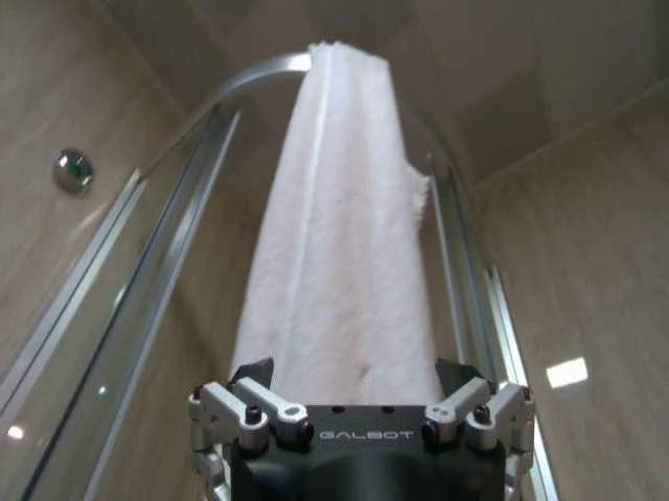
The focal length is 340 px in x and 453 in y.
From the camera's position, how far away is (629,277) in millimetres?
930

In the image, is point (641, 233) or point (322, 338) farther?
point (641, 233)

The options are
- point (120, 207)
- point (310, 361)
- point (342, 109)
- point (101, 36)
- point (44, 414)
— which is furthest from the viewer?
point (101, 36)

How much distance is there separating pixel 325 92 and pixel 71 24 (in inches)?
35.39

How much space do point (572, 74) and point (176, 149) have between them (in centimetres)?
129.3

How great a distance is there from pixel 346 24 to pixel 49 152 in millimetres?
885

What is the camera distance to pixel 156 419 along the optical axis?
923 millimetres

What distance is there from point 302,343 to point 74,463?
0.325m

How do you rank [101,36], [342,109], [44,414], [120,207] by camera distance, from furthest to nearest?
[101,36], [120,207], [44,414], [342,109]

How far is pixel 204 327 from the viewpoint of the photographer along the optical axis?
1139 millimetres

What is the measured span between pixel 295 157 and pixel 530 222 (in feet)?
3.269

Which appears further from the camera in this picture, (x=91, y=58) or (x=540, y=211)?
(x=540, y=211)

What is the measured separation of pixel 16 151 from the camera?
2.666 ft

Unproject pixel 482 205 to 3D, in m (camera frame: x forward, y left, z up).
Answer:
(1.372, -0.585, 0.153)

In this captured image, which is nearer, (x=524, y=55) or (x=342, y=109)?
(x=342, y=109)

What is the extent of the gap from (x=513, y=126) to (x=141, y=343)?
51.24 inches

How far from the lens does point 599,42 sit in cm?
109.0

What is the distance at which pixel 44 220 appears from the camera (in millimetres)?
821

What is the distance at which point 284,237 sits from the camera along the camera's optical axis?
0.453 meters

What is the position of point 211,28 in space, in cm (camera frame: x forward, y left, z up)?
(112.9, 42.1, 56.9)

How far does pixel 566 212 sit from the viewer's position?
113.8cm

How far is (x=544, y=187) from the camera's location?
1.236m

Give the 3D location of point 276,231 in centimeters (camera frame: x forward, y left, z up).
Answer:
(45.9, 8.3, 2.5)
